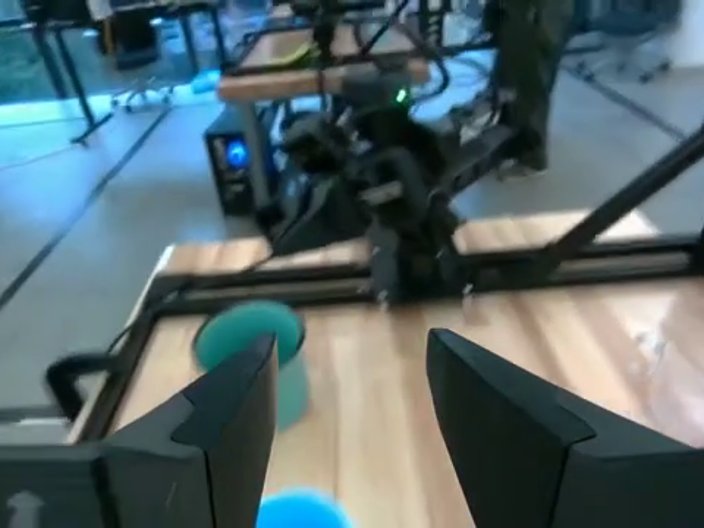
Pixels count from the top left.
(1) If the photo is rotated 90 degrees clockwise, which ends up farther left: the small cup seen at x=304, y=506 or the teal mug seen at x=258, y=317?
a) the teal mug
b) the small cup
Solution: b) the small cup
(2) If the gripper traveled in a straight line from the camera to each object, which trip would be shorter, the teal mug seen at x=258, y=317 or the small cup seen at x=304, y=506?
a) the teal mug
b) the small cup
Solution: b) the small cup
